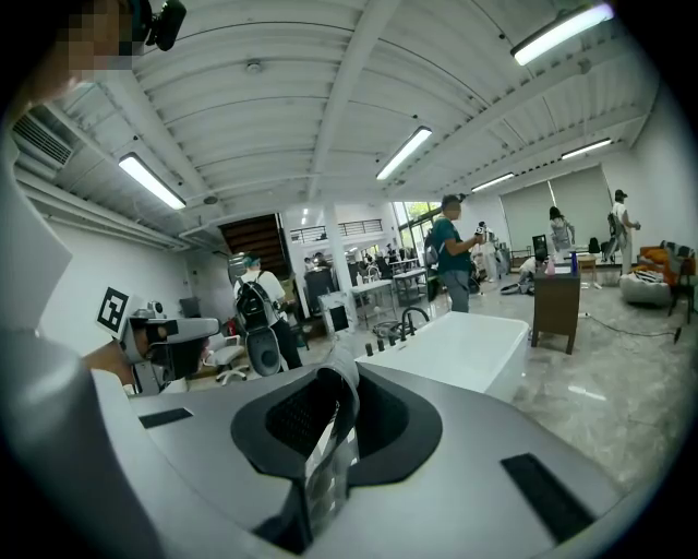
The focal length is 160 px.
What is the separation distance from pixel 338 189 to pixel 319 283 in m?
2.00

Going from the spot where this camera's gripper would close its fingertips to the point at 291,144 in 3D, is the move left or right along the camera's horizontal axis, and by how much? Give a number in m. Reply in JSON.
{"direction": "left", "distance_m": 0.688}

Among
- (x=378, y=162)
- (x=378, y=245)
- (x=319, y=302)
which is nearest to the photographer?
(x=378, y=162)

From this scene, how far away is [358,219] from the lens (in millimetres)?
4371

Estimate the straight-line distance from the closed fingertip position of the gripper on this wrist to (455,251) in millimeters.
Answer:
1718

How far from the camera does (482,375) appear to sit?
64.2cm

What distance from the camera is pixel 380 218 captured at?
4.53 meters

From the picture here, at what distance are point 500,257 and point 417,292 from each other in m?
2.52

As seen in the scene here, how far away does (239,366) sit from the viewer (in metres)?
2.12

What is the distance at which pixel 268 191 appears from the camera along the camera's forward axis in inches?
101.50

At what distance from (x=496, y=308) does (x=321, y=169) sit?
357.7 centimetres

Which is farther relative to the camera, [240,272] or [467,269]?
[240,272]

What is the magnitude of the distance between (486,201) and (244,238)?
616.7 centimetres

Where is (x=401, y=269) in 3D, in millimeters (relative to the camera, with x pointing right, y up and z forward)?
(1515, 311, 4410)

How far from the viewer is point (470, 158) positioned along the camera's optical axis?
2.40 meters

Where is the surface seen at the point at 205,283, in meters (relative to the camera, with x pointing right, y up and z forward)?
(-3.441, -0.070, 3.318)

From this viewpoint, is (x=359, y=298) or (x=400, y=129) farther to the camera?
(x=359, y=298)

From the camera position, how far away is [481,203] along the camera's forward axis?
11.860 feet

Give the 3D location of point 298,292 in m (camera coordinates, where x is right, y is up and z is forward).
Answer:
(-0.953, -0.229, 3.174)

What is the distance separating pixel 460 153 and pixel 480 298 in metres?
2.85

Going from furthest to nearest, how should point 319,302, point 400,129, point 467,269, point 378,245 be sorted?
point 378,245 > point 319,302 > point 400,129 > point 467,269

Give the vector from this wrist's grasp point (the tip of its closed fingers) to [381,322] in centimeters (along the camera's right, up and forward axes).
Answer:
(65.3, -74.1, 291.4)

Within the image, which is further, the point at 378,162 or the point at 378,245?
the point at 378,245

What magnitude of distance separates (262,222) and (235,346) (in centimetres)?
249.0

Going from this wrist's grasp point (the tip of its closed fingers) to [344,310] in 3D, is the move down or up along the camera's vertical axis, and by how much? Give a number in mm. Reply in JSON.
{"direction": "down", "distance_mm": 463}

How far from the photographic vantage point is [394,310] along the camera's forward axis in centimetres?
312.0

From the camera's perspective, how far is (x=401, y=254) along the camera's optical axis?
4550 mm
